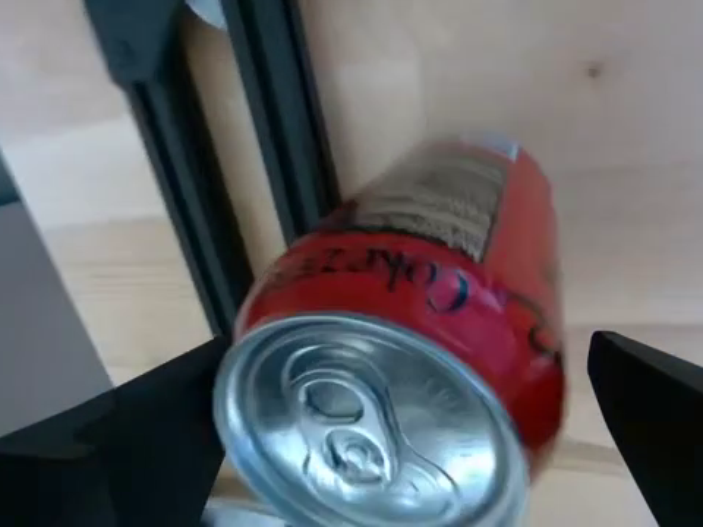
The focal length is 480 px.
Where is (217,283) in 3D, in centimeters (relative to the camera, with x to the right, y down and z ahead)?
(-6.1, 0.9, 22.0)

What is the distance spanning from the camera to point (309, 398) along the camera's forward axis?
0.08m

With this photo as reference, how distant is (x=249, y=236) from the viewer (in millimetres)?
222

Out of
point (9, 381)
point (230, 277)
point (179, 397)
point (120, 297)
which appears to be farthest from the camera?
point (9, 381)

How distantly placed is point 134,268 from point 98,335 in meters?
0.07

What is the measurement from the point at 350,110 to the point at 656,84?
10.3 cm

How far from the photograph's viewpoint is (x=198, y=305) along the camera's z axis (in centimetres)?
25.6

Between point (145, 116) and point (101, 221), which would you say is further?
point (101, 221)

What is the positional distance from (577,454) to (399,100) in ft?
0.57

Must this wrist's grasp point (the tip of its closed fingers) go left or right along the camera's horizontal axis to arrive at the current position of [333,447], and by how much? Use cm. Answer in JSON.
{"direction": "left", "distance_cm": 1.8}

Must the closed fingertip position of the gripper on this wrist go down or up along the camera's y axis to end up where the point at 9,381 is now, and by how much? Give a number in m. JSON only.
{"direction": "down", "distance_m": 0.233}

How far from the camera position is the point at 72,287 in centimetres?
29.5

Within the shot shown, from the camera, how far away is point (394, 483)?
0.08 meters

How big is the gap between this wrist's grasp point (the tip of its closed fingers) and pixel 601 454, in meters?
0.15

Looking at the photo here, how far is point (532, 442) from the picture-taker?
7.2cm

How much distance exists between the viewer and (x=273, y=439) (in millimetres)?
87

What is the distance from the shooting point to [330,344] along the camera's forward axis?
0.07 meters

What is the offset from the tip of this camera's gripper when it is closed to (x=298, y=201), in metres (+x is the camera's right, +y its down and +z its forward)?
(-0.036, -0.045, 0.083)

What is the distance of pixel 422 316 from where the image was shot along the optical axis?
6.9 centimetres

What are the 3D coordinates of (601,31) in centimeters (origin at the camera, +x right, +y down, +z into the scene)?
(7.7, -7.2, 14.3)

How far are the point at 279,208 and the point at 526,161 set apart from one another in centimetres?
9.6

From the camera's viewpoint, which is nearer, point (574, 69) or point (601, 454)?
point (574, 69)

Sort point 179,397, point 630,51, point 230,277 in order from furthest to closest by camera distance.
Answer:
point 230,277, point 630,51, point 179,397

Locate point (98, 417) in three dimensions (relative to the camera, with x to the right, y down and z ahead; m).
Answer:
(-0.035, 0.022, 0.067)

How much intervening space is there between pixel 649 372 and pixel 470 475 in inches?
1.48

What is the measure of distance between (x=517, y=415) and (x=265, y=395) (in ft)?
0.14

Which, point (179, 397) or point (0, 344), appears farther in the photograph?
point (0, 344)
